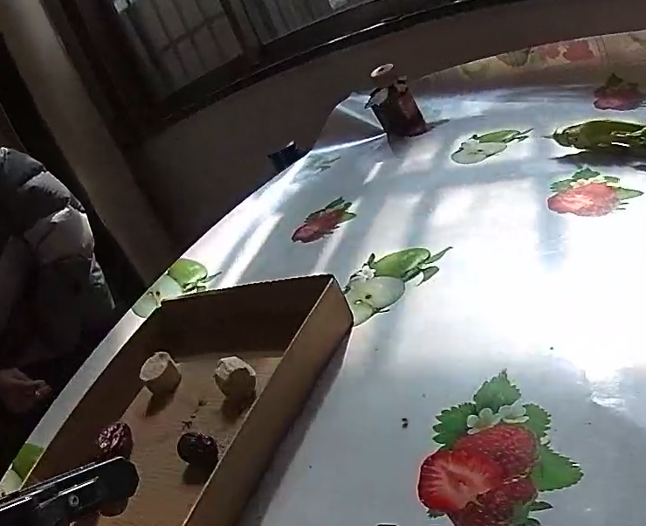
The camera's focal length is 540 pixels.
Q1. I want to know how far the spot at <422, 5> is from the camera. I need it in cm. Answer in a sentence.
A1. It's roughly 141.3cm from the lens.

Q2. whether the spot at <572, 287> is farther from the viewer than the spot at <206, 509>
True or false?
A2. true

Q3. How far is the spot at <155, 264> from me, looking through this camera? I need it in cm. Answer in a sentence.
A3. I'd estimate 212.1cm.

Q4. Work out which of the spot at <584, 6> and the spot at <381, 283> is closer to the camera. Tell me briefly.
A4. The spot at <381, 283>.

Q5. how far away is the spot at <352, 275> from the camera in this shot
I need it in cm. Tell me briefly.
A5. About 42.6cm from the camera.

